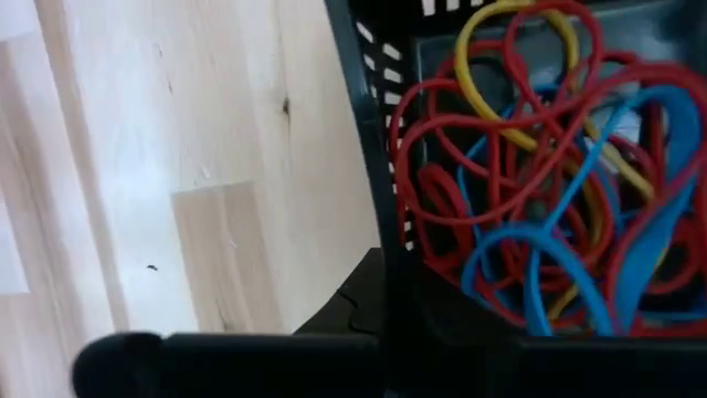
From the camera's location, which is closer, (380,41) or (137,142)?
(380,41)

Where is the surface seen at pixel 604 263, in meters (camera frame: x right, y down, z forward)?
(0.070, 0.017, 0.100)

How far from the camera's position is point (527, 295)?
0.337ft

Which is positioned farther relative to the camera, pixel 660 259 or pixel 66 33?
pixel 66 33

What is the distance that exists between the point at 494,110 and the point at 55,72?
167 mm

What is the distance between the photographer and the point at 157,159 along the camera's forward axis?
139 mm

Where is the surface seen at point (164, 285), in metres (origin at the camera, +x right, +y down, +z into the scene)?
(-0.079, 0.035, 0.148)

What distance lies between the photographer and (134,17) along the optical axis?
131 mm

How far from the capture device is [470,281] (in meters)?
0.108

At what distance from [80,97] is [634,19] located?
7.61 inches

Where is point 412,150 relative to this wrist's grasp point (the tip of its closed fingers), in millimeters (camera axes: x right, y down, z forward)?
(9, -35, 7)

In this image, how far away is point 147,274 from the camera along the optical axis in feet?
0.487

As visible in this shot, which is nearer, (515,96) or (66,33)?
(515,96)

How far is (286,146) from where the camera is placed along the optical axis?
12.7 centimetres

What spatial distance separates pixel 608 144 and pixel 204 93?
13.3 cm

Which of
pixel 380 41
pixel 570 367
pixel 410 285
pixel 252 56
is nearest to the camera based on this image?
pixel 570 367

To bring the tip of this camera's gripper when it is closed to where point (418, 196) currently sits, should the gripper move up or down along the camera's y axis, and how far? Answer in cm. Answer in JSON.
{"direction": "up", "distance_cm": 2.0}

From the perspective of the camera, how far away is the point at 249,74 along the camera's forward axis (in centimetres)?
12.6

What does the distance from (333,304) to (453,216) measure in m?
0.055

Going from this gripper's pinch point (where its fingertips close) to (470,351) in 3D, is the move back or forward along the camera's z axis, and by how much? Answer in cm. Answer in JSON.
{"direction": "back", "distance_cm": 6.0}

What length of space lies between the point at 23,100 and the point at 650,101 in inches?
8.84

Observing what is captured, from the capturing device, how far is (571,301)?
0.107 m

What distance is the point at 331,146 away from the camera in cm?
12.4

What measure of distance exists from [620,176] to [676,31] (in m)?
0.042

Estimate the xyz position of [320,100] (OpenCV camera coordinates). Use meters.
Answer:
(-0.011, -0.034, 0.122)

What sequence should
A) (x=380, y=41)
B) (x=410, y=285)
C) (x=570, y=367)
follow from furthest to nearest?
(x=380, y=41) > (x=410, y=285) > (x=570, y=367)

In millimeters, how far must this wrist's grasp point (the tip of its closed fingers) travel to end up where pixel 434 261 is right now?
16
